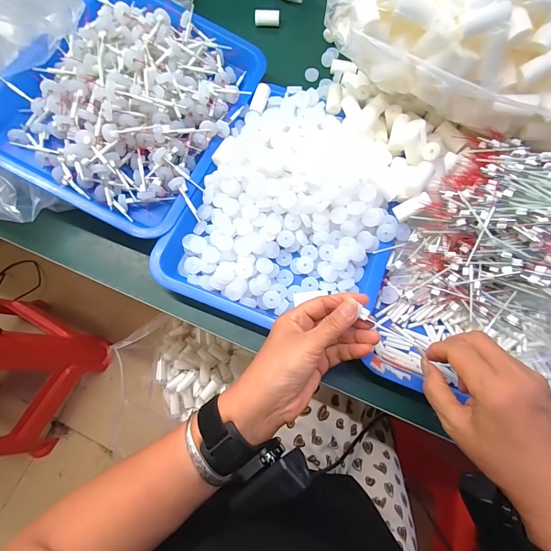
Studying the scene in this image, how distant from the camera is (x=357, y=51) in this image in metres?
0.325

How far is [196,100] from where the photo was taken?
0.399 metres

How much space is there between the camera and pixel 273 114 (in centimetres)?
42.4

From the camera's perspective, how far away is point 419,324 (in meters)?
0.360

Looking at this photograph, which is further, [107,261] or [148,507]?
[107,261]

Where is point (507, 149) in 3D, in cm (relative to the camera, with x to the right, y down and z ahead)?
(26.3, -14.3, 34.8)

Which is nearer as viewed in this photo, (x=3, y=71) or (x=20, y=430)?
(x=3, y=71)

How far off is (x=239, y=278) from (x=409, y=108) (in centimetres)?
31.3

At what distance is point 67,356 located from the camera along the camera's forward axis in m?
0.926

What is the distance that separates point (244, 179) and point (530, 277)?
33.0 centimetres

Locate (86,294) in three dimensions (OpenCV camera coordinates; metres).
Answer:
(-0.722, 0.073, 1.187)

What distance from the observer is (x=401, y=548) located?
0.395m

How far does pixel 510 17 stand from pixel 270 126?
26.1cm

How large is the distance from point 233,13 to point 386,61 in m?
0.384

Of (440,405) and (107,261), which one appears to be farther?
(107,261)

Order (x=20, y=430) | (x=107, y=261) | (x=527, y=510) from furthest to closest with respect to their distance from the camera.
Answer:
(x=20, y=430) → (x=107, y=261) → (x=527, y=510)

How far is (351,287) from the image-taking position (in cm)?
36.1

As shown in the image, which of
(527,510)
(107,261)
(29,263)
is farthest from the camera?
(29,263)

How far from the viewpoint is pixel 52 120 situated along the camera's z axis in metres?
0.372

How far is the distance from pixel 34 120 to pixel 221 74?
24.3 cm

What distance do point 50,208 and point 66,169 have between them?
0.253 ft

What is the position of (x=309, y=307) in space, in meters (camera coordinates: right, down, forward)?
(0.033, 0.030, 0.294)

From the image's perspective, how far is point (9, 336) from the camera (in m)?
0.765
